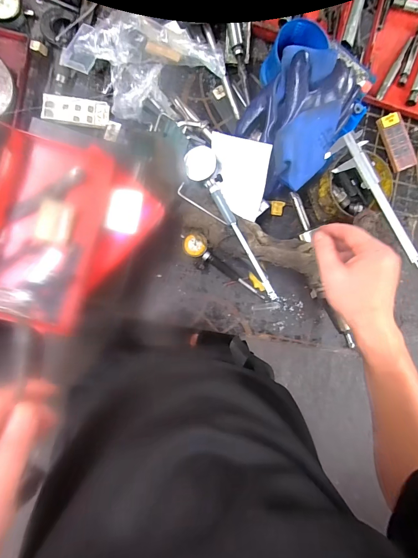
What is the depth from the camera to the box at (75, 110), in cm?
48.5
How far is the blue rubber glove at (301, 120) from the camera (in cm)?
48.1
